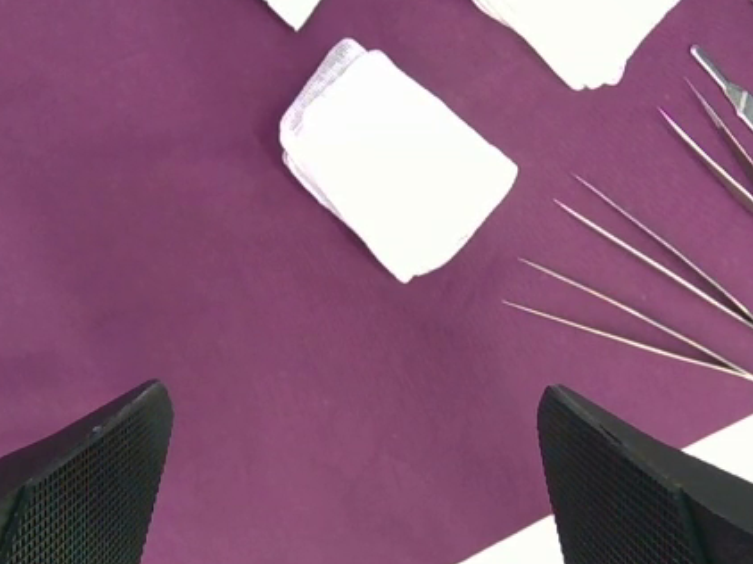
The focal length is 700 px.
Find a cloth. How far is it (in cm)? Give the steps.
Location: (384, 154)
Edge pixels: (303, 91), (472, 234)
Apparent span = sqrt((472 - 303)^2 + (234 - 91)^2) = 221 px
Real span: about 7.2 cm
Depth = focal length * real span / apparent span = 700 * 7.2 / 221 = 22.8 cm
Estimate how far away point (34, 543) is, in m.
0.089
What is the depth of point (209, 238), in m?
0.225
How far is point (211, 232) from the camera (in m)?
0.225
